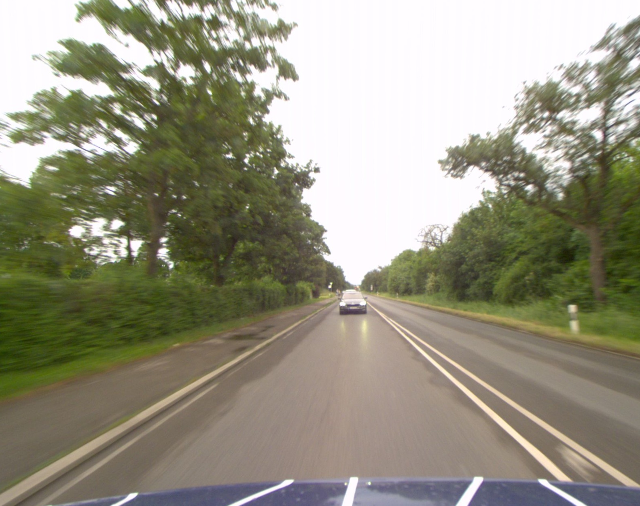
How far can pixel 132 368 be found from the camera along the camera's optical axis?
26.8ft

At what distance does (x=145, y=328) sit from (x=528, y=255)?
23.5 metres

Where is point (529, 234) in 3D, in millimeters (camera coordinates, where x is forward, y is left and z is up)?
(22353, -13340, 1133)

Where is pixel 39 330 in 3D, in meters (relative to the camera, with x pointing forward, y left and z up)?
(7.73, 5.48, -1.58)

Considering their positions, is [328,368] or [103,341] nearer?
[328,368]

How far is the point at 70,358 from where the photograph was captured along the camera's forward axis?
836cm

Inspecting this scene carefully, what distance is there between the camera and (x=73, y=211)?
384 inches

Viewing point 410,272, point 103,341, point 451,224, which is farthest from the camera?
point 410,272

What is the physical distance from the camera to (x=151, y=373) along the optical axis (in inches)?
304

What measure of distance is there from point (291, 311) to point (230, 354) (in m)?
18.5

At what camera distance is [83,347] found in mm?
9012

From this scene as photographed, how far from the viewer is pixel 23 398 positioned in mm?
5854

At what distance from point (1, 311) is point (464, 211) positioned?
3156 cm

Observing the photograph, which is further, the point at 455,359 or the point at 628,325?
the point at 628,325

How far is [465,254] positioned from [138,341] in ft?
84.5

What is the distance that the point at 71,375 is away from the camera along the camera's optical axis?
7.27m

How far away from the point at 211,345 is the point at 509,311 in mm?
17264

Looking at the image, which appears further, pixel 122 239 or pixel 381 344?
pixel 122 239

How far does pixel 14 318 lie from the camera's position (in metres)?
7.51

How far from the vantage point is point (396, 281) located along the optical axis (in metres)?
66.7

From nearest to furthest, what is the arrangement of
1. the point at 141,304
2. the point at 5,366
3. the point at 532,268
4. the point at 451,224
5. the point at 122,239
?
the point at 5,366
the point at 141,304
the point at 122,239
the point at 532,268
the point at 451,224

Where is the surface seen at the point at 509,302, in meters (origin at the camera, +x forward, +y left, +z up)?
(21.39, -11.73, -2.99)

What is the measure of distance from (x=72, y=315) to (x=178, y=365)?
289 cm
